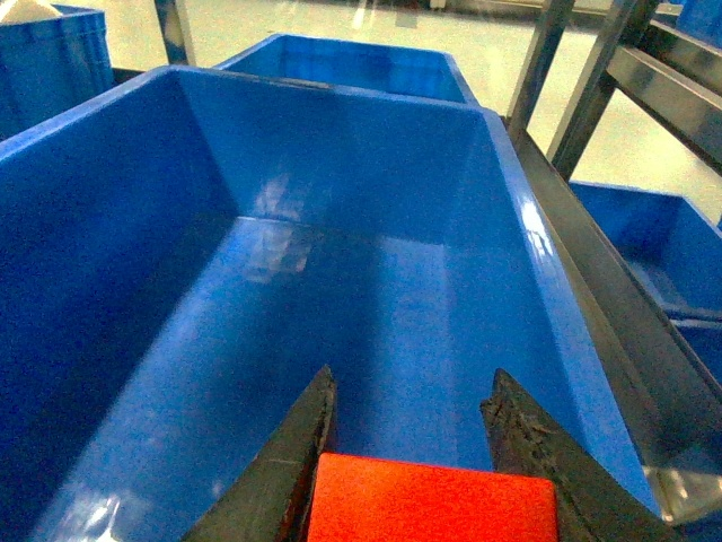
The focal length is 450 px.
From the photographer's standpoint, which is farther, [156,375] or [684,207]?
[684,207]

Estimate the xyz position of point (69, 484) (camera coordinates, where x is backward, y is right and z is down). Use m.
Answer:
(-0.287, -0.193, 0.132)

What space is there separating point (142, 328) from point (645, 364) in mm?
473

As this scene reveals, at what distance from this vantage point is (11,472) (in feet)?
0.950

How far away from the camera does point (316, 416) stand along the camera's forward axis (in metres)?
0.079

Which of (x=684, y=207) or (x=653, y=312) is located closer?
(x=653, y=312)

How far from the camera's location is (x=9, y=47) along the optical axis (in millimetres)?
626

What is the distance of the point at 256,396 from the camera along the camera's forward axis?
0.361m

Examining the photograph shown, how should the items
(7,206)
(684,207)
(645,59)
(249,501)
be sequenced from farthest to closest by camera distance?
(684,207) > (645,59) > (7,206) > (249,501)

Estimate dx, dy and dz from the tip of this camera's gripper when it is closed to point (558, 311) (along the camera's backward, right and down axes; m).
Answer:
(-0.120, 0.084, -0.008)

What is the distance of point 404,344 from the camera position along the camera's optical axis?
42.5 cm

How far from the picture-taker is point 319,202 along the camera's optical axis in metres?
0.540

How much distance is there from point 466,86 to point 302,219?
0.998 feet

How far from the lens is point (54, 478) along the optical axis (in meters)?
0.289

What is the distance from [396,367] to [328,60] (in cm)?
66.5

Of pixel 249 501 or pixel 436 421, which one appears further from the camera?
pixel 436 421

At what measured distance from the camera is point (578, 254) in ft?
1.973

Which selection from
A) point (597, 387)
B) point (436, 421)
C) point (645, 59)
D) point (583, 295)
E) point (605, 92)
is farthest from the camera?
point (605, 92)

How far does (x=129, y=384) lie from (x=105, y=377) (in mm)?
21

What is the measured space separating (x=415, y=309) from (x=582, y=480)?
399 millimetres

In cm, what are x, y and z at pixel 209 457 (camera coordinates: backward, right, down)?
(-31.4, -11.3, 12.4)

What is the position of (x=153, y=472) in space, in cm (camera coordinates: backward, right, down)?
(-30.0, -14.5, 12.9)

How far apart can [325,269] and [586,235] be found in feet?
1.138

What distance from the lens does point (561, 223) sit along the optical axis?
2.201 ft

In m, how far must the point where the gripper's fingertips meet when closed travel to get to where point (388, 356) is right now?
0.313

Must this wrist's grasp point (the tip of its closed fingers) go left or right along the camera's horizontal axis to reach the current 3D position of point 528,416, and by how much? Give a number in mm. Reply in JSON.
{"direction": "right", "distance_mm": 19}

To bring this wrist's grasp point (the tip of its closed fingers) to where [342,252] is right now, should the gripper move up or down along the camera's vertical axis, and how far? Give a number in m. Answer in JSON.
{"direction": "up", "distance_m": 0.055}
